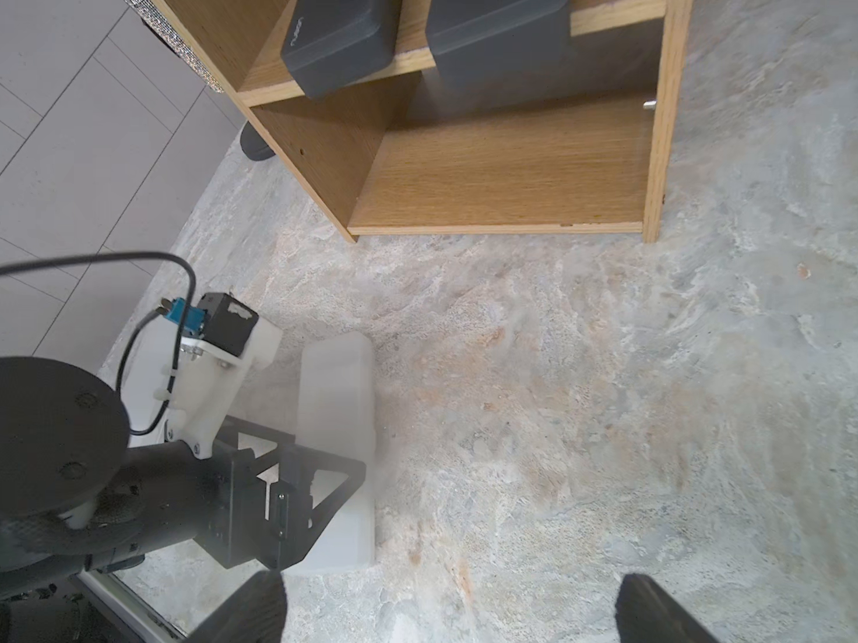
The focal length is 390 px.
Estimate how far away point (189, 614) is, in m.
0.36
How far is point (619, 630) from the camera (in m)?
0.10
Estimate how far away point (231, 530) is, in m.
0.23
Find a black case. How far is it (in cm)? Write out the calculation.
Location: (339, 45)
Edge pixels: (282, 47), (394, 47)
Size in pixels = 394 - 282 = 112 px
True size ≈ 7.3 cm
Distance from the camera = focal length * true size / size in pixels = 390 * 7.3 / 112 = 25.4 cm
